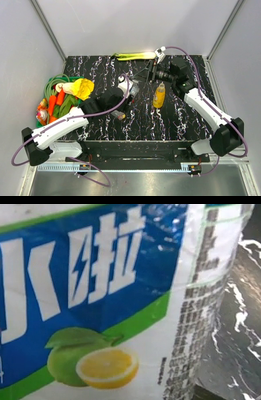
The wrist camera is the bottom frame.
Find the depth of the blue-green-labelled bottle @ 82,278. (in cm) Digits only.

6.0

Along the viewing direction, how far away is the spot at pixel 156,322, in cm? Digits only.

6.6

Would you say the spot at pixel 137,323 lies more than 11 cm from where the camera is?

nope

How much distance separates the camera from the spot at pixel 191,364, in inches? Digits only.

3.0

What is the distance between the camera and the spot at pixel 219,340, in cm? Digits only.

37.9

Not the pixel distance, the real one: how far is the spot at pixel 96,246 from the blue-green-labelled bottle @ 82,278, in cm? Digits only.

0.6

